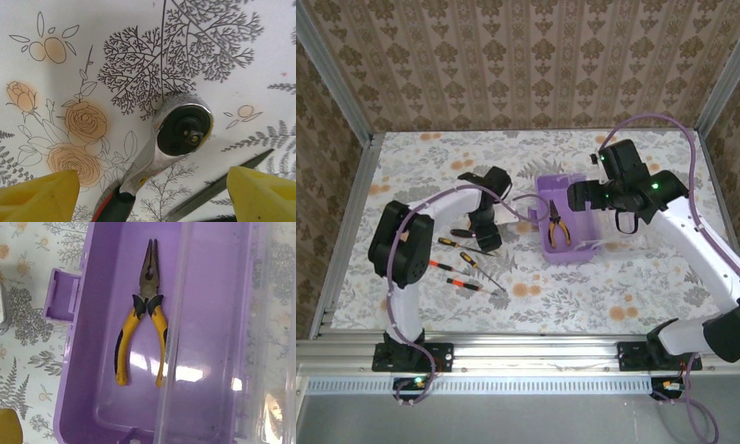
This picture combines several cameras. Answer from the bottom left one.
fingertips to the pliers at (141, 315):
24cm.
